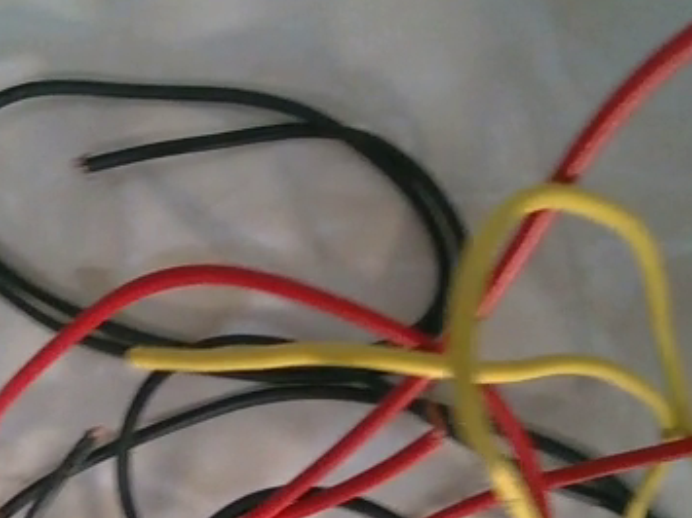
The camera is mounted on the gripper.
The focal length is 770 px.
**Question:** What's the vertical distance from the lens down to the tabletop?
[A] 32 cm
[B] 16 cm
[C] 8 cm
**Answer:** [B]

